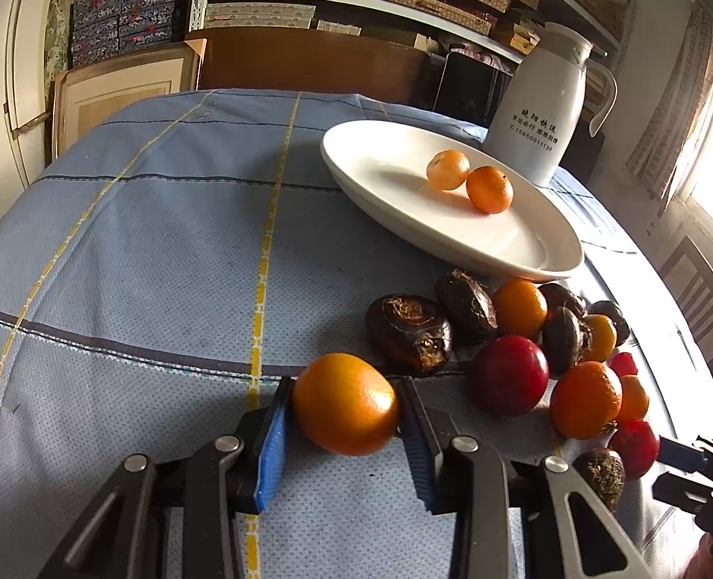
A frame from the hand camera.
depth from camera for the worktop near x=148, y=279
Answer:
The depth is 14.9 cm.
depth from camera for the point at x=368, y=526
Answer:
The depth is 9.3 cm.
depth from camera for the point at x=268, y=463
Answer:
The depth is 7.2 cm.
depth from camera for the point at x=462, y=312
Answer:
The depth is 15.0 cm.
